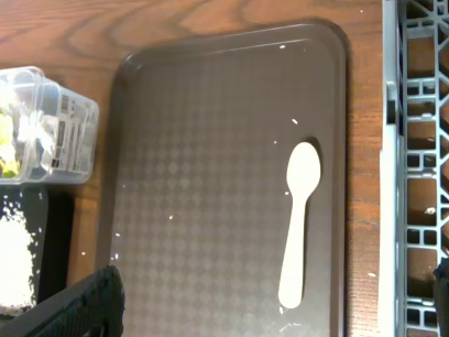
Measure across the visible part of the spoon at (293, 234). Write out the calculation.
Actual size ≈ 16.0 cm
Opposite edges: (283, 305), (308, 143)
Size in the image = sqrt((308 - 283)^2 + (305 - 143)^2) = 164 px
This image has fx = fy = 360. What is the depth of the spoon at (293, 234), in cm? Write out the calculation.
Distance from the camera = focal length * actual size / size in the image = 360 * 16.0 / 164 = 35.1 cm
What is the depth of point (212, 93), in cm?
41.8
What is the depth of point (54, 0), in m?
0.547
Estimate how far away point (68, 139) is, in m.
0.428
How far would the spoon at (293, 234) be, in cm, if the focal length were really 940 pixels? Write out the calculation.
Distance from the camera = focal length * actual size / size in the image = 940 * 16.0 / 164 = 91.7 cm
